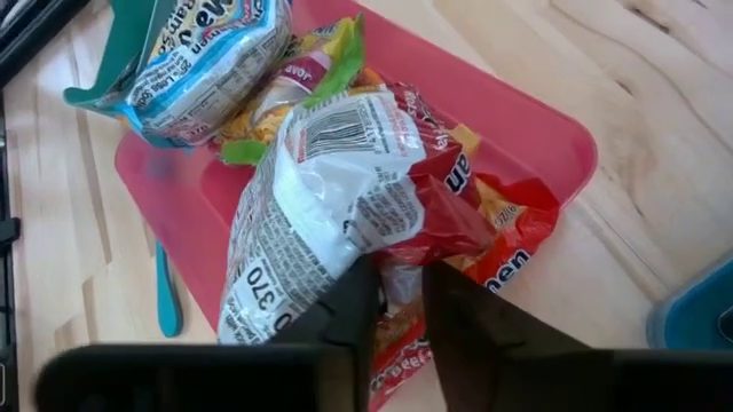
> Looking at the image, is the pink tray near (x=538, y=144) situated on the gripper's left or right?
Right
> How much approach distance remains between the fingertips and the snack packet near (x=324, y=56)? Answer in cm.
11.7 centimetres
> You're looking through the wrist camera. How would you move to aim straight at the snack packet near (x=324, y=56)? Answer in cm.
Left by 3.3 centimetres; up by 6.2 centimetres
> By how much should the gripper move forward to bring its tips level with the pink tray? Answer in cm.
6.1 centimetres
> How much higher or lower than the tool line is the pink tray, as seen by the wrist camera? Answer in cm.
Up by 2.6 centimetres
